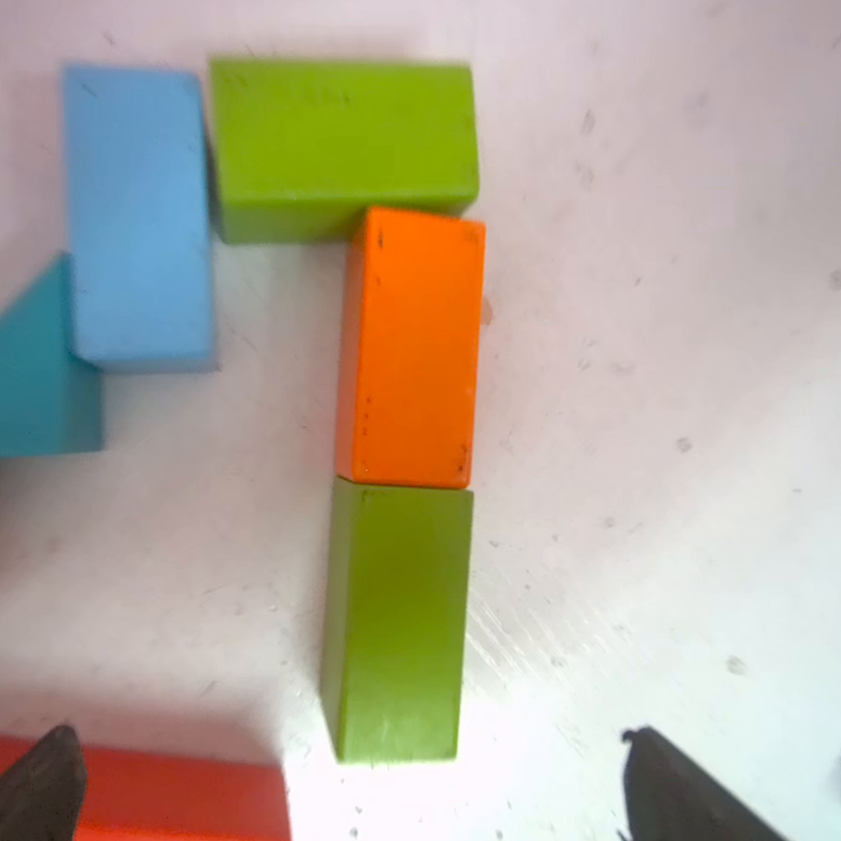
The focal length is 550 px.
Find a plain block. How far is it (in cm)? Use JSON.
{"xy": [132, 110], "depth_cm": 11.5}
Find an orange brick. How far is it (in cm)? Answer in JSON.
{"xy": [416, 260], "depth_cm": 12.6}
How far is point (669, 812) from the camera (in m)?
0.08
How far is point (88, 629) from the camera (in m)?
0.14
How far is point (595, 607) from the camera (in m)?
0.17
